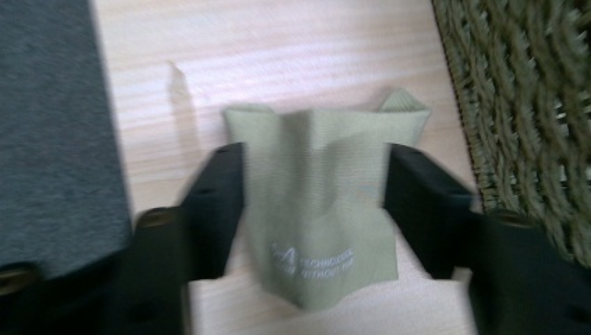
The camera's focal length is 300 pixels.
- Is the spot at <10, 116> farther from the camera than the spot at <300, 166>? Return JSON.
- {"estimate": true}
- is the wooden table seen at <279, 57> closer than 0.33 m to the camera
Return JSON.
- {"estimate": true}
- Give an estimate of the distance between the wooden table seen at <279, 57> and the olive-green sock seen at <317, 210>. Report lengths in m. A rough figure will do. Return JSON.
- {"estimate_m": 0.08}
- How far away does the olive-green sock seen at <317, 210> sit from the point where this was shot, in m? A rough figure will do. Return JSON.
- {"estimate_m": 0.14}
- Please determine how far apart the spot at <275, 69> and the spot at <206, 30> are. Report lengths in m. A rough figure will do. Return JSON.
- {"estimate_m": 0.04}
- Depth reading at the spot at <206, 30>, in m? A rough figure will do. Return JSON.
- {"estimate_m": 0.15}
